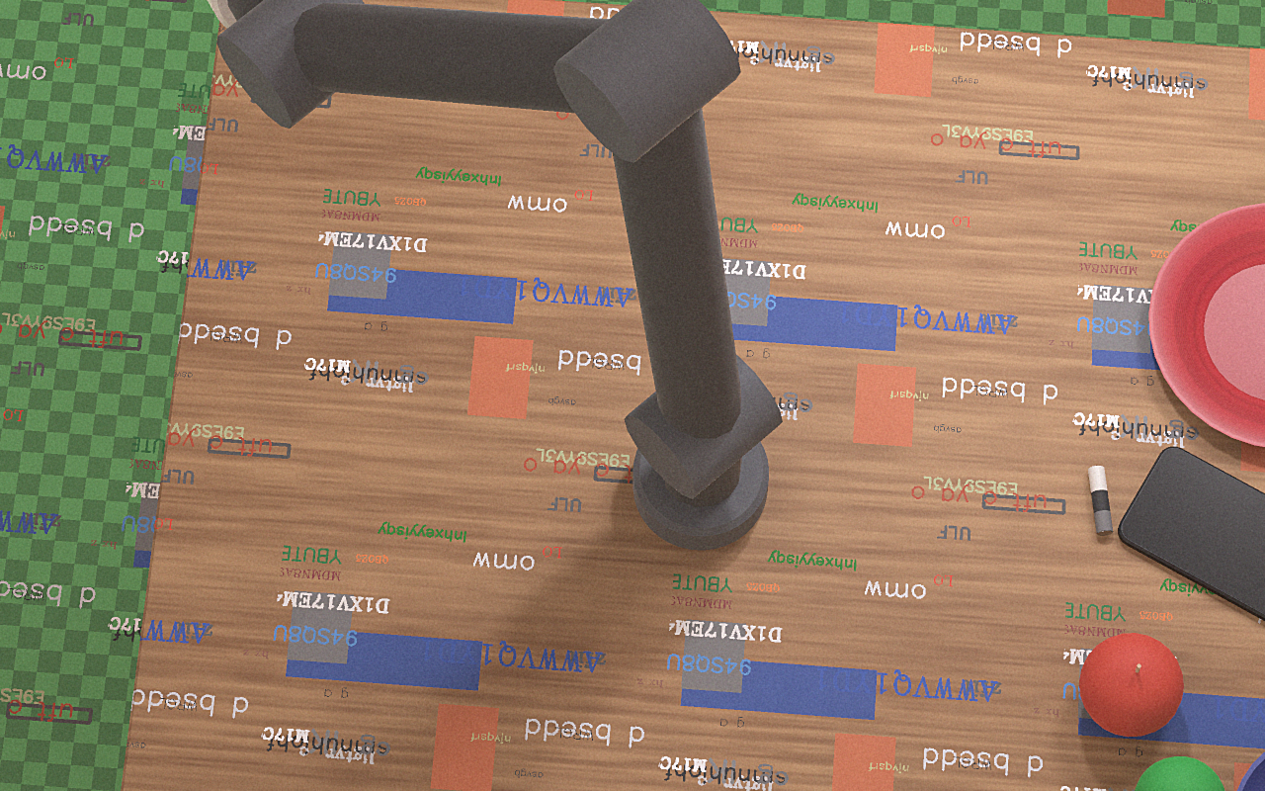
### What distance is the spot at (1148,512) from the camera at? Reply in plain English.
About 2.45 m from the camera.

### Tell me whether the spot at (649,283) is closer to the camera than the spot at (347,306).
Yes

### From the camera, how far is the battery seen at (1100,500)? Reply in plain English.
Estimated at 2.45 m.

### Who is nearer to the camera, the spot at (473,68) or the spot at (1050,243)? Reply in plain English.
The spot at (473,68) is the nearer one.

### Now find how far the battery seen at (1100,500) is from the spot at (814,346). Reply in plain English.
0.21 m

